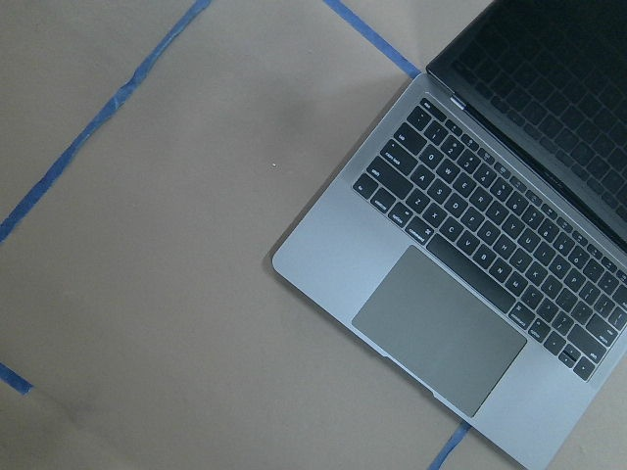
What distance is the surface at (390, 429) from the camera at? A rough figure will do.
39 cm.
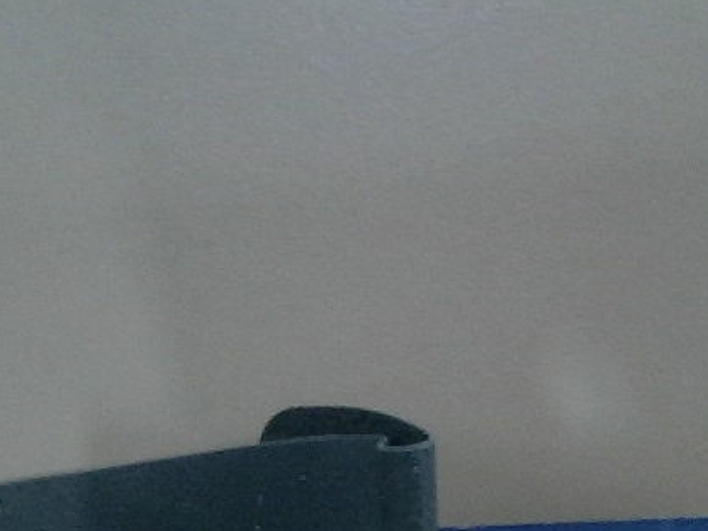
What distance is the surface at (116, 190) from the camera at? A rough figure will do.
19 cm.
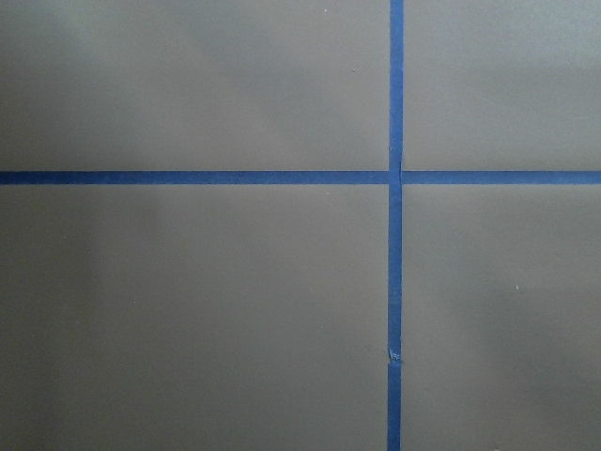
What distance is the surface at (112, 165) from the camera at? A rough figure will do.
33 cm.
